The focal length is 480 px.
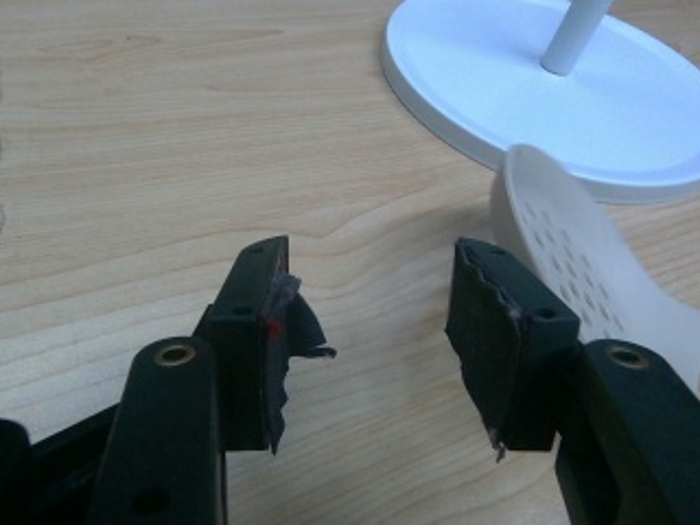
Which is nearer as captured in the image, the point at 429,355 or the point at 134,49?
the point at 429,355

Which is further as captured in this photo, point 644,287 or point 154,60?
point 154,60

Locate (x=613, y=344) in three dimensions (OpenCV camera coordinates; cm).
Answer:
(4.0, 1.2, 7.4)

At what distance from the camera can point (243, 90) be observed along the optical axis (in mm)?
247

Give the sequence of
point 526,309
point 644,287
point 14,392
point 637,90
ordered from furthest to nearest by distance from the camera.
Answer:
1. point 637,90
2. point 644,287
3. point 14,392
4. point 526,309

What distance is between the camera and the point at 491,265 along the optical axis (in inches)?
3.71

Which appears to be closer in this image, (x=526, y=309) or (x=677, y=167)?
(x=526, y=309)

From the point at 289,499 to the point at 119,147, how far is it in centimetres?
16.4

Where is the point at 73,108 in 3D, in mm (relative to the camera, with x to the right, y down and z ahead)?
(-131, -73, 218)

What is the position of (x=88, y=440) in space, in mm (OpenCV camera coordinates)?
(-37, 25, 64)

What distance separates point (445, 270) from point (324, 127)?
0.098 meters

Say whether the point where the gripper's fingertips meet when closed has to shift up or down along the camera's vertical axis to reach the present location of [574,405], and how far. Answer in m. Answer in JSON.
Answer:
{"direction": "down", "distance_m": 0.020}

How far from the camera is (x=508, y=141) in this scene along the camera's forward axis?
0.237m

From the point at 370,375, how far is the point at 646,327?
0.350ft

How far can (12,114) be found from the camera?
0.208m

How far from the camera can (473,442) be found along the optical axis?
0.153 metres

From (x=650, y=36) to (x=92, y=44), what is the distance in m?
0.364

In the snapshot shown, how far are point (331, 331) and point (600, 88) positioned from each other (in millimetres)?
234

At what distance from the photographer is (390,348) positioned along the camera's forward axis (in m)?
0.169

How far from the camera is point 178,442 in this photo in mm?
55

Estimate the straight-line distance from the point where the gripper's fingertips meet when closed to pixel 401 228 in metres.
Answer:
0.096

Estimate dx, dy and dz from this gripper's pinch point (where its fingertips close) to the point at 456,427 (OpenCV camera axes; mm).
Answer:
(30, 52, 44)

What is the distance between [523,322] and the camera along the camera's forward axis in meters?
0.077

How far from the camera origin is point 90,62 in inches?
9.48

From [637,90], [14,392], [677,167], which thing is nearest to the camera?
[14,392]

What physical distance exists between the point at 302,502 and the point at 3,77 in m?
0.240

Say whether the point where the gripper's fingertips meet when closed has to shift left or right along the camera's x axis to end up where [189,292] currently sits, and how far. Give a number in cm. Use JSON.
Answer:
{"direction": "left", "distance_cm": 6.3}
